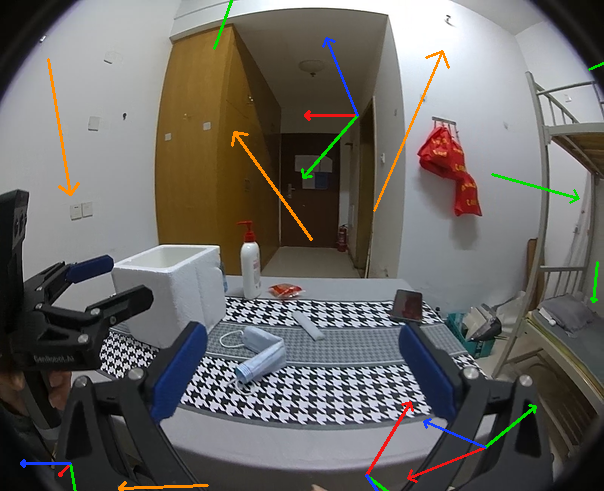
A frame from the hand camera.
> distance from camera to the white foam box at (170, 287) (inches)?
about 12.3 in
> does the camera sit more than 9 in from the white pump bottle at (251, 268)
yes
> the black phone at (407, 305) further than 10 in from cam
yes
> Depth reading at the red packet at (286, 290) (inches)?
about 23.5 in
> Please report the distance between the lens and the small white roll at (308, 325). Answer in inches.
about 18.1 in
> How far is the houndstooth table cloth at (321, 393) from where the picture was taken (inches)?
about 11.7 in
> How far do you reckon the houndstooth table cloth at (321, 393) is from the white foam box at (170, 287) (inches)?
about 10.9 in
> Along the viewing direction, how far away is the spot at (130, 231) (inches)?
about 51.9 in
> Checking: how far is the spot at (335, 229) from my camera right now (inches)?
about 162.3 in
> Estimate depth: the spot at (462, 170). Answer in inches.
about 45.3 in
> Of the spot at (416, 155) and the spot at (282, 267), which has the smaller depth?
the spot at (416, 155)
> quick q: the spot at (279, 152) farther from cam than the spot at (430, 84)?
yes
